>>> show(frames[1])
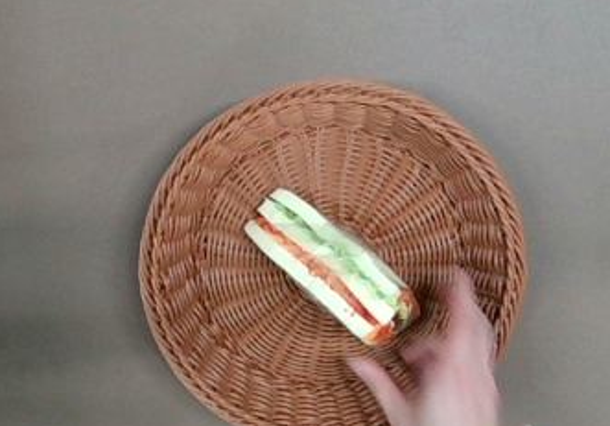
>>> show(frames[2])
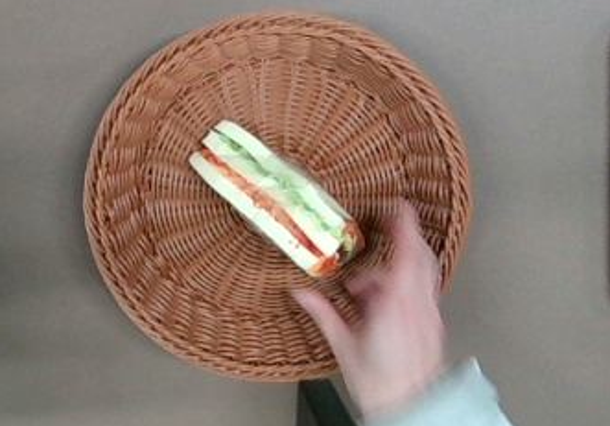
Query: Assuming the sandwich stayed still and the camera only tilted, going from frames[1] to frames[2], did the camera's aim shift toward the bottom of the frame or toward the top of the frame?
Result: Toward the bottom of the frame
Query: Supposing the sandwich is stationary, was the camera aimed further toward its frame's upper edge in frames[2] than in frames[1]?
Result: No
